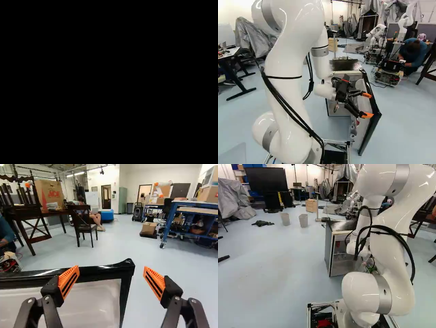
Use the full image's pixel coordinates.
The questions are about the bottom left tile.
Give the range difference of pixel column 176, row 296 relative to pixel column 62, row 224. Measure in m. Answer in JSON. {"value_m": -2.58}
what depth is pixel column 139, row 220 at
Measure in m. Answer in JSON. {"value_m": 4.68}
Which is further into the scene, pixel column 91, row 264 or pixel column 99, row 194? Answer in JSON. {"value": "pixel column 99, row 194"}
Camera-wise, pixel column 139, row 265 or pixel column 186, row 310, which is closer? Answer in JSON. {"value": "pixel column 186, row 310"}
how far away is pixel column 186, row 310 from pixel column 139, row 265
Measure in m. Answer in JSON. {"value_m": 1.39}
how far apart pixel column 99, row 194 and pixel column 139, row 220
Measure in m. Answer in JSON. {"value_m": 3.99}
